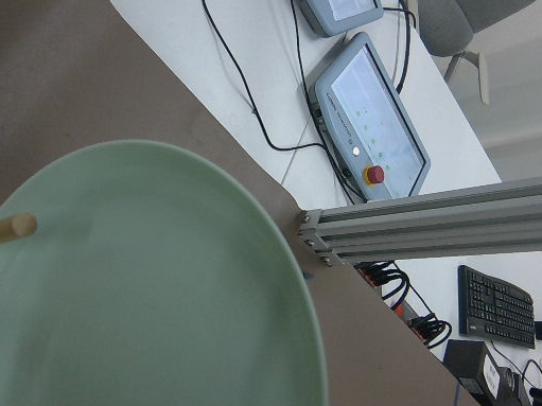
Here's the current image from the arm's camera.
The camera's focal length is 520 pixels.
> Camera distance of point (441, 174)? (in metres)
around 1.089 metres
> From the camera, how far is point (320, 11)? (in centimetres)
around 84.1 centimetres
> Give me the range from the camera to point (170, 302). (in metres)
around 0.218 metres
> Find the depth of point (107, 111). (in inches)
around 16.2 inches
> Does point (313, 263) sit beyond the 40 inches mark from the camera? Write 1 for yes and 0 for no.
0
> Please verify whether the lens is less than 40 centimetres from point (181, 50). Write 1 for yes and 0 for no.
0
